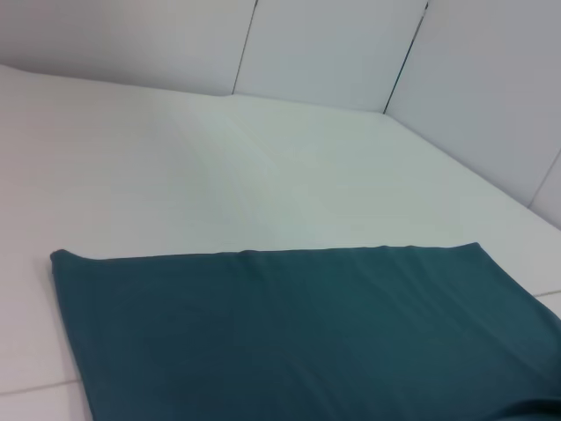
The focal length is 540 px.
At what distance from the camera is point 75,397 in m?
0.35

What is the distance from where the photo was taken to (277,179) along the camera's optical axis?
72.7cm

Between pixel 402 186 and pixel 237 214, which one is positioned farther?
pixel 402 186

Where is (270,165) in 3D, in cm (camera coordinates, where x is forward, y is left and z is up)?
(76.1, 1.4, 6.5)

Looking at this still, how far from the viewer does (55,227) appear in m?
0.49

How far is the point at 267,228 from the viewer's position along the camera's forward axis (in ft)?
1.98

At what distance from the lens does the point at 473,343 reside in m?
0.53

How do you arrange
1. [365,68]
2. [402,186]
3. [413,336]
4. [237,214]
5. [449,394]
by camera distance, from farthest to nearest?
[365,68], [402,186], [237,214], [413,336], [449,394]

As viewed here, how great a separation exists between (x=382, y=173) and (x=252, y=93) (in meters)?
0.30

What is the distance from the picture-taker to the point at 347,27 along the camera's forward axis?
1.03 meters

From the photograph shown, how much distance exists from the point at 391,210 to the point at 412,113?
0.46 m

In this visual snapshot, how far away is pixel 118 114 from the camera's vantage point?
74.7 cm

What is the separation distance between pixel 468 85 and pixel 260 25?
0.41 meters

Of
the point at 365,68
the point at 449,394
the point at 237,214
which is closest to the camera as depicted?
the point at 449,394

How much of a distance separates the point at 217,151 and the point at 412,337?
37.7cm

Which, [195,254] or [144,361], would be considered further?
[195,254]

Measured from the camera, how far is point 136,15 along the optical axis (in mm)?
825

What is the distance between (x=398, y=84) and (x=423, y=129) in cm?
12.3

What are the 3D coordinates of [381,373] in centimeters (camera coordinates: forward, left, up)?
(45.4, -8.5, -13.8)

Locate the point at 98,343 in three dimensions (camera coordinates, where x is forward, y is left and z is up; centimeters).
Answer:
(38.8, 13.1, -9.6)

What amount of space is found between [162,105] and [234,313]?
1.525ft

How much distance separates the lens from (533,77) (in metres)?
0.94

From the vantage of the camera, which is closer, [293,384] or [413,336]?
[293,384]
